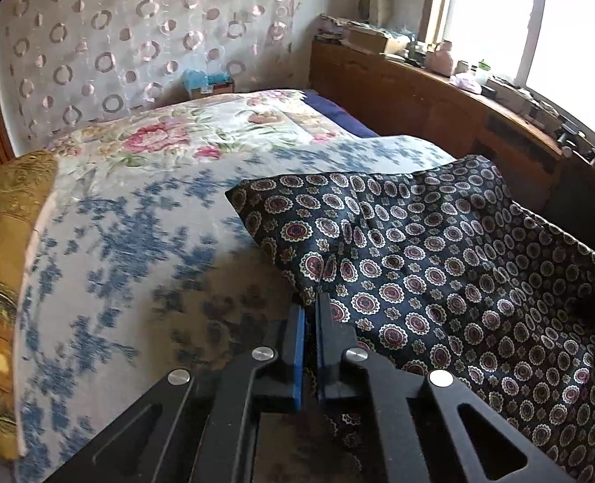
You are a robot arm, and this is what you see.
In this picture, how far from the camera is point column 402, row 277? 16.0 centimetres.
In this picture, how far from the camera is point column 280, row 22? 141.4 centimetres.
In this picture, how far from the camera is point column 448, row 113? 106.3 centimetres.
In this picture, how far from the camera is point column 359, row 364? 7.1 centimetres.
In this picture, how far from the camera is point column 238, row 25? 133.0 centimetres.
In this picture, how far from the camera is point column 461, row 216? 19.7 centimetres.
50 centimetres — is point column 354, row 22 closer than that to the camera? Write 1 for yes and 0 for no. 0
